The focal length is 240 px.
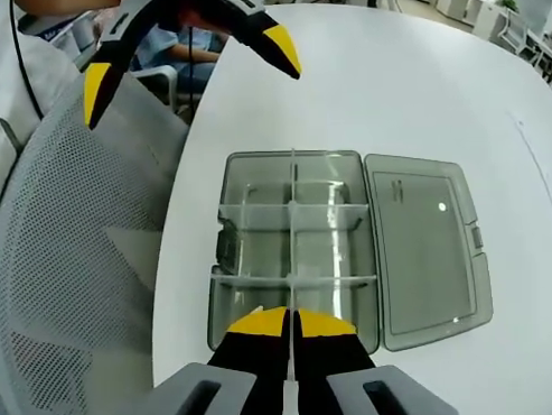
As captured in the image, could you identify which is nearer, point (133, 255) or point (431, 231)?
point (431, 231)

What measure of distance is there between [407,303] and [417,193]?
0.098 metres

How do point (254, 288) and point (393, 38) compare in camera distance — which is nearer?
point (254, 288)

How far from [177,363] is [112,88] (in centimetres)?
22.9

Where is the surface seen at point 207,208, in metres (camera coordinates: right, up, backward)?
(-0.069, -0.001, -0.232)

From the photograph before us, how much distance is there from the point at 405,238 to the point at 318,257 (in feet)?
0.250

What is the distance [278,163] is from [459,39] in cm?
71.2

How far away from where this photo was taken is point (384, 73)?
30.7 cm

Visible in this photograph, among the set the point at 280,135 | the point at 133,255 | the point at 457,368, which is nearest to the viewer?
the point at 457,368

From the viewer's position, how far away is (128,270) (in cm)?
20.2

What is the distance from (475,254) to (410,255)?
72 mm

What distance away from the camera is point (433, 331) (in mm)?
133

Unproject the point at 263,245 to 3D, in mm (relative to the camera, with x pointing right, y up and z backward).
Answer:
(-11, -33, -209)

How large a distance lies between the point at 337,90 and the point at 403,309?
0.918 ft

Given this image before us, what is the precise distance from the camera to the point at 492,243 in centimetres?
17.8

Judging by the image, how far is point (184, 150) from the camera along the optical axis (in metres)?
0.270

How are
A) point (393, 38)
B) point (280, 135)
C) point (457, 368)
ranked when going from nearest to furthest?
1. point (457, 368)
2. point (280, 135)
3. point (393, 38)

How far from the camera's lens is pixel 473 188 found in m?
0.208

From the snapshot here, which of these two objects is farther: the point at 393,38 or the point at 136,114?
the point at 393,38

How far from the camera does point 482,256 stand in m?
0.149

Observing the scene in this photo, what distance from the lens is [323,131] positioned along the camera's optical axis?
0.260m

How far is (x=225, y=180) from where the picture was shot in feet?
0.623

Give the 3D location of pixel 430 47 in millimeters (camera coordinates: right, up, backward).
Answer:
(339, 359, -355)
